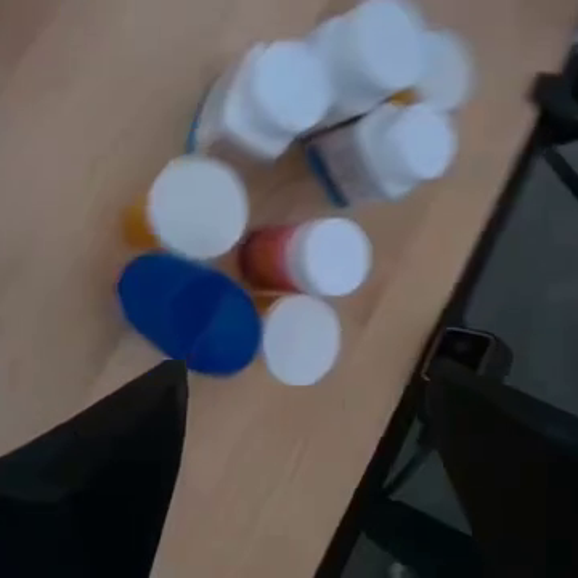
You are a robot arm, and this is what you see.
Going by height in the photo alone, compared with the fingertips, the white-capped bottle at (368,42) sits higher.
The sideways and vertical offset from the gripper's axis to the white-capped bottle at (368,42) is 3.5 centimeters right and 8.2 centimeters up.
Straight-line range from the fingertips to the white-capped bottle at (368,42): 18.6 centimeters.
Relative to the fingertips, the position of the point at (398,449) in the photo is lower.
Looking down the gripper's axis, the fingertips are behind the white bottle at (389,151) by 17.9 centimeters.
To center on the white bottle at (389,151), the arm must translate right.
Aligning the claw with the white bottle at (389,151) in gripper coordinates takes 5.2 centimeters right and 3.3 centimeters up.
